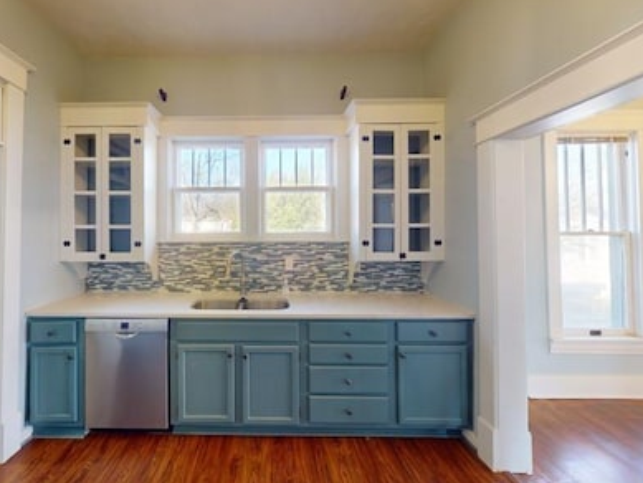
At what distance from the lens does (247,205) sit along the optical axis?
3.55m

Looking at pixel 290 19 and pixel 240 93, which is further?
pixel 240 93

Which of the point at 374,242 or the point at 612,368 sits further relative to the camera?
the point at 612,368

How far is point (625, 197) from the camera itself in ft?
13.5

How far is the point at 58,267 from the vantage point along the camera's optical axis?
120 inches

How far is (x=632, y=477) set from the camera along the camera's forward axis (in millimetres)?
2760

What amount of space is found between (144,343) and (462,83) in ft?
9.15

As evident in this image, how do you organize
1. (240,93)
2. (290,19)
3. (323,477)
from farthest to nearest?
(240,93) > (290,19) > (323,477)

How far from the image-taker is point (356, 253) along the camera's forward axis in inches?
136

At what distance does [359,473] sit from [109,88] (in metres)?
3.43

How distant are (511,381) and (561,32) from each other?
1.88 m

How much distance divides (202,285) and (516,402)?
2.37 meters

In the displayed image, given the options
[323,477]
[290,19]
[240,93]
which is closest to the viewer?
[323,477]

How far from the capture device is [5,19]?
90.1 inches

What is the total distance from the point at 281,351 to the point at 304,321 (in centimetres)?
26

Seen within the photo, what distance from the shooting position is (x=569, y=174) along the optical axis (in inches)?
160

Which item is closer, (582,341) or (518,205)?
(518,205)

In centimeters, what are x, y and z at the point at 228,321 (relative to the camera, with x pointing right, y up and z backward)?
(-65, -55, -287)

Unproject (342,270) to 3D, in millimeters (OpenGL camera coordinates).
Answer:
(152, -242, -3705)

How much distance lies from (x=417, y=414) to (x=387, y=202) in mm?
1521

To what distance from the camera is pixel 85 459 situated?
2487mm

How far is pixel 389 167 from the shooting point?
3.42 meters

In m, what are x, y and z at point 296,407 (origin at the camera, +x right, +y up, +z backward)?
(-0.19, -1.12, -2.92)
